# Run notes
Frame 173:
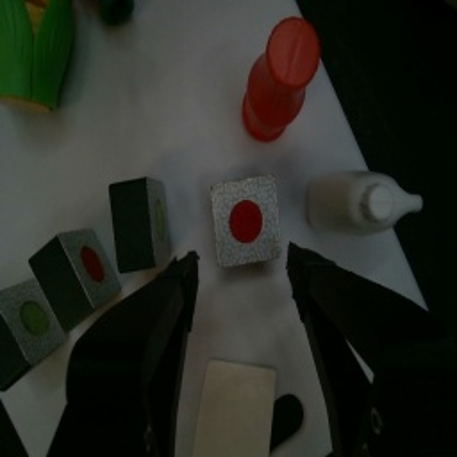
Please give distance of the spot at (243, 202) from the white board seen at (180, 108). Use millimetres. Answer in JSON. {"result_mm": 75}
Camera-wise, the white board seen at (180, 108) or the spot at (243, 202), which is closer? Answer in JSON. {"result": "spot at (243, 202)"}
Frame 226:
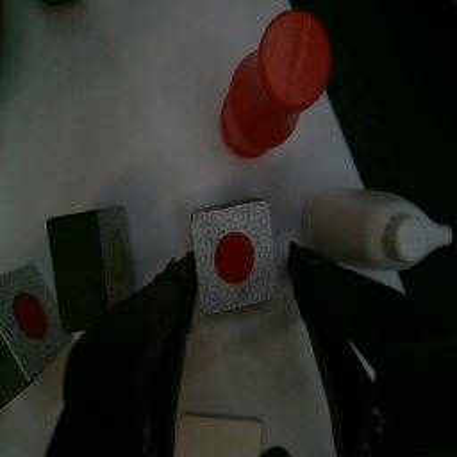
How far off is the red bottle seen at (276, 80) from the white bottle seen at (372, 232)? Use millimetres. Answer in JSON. {"result_mm": 59}
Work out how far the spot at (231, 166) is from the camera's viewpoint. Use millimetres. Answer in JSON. {"result_mm": 159}
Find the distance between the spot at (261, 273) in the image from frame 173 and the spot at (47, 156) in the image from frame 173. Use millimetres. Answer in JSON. {"result_mm": 164}
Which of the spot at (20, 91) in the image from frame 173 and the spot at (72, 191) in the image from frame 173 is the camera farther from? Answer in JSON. {"result": "spot at (72, 191) in the image from frame 173"}
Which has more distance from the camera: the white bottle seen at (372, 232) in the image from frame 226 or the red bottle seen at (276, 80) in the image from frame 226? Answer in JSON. {"result": "white bottle"}
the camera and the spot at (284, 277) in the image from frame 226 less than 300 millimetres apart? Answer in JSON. {"result": true}
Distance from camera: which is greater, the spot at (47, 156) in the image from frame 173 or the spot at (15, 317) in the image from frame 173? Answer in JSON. {"result": "spot at (47, 156) in the image from frame 173"}
